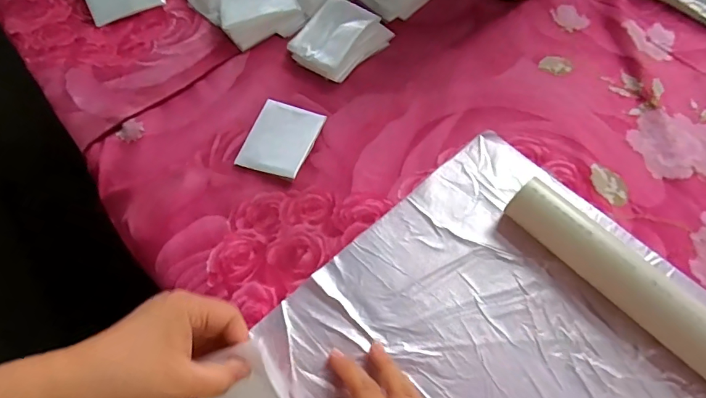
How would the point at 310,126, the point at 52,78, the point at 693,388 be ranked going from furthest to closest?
the point at 52,78, the point at 310,126, the point at 693,388

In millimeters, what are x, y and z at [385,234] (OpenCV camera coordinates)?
(27, 30, 384)

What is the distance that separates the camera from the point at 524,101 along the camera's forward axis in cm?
44.5

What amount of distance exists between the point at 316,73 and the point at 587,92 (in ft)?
0.910

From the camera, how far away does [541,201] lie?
0.356 metres

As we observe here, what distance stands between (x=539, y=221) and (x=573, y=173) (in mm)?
82

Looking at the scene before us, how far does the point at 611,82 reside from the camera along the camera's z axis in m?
0.457

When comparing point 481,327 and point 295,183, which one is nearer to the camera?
point 481,327

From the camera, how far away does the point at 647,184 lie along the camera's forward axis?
1.317 ft

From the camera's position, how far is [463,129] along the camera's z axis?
43.4 centimetres

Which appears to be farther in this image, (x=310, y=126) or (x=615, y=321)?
(x=310, y=126)

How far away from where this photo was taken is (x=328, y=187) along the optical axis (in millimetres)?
407

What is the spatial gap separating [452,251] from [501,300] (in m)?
0.054

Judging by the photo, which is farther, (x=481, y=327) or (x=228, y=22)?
(x=228, y=22)

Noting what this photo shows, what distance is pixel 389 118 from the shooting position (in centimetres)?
44.1

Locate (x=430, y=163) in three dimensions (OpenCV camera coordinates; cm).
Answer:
(7.3, -3.4, 41.7)

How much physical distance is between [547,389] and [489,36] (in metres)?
0.355

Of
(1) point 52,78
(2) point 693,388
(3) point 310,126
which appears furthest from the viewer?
(1) point 52,78

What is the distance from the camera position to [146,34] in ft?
1.659

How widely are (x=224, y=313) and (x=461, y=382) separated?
18.0 centimetres

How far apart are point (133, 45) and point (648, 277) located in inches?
21.67

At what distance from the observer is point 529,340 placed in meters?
0.343

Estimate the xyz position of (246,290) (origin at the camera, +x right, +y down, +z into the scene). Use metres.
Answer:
(-0.089, 0.076, 0.365)
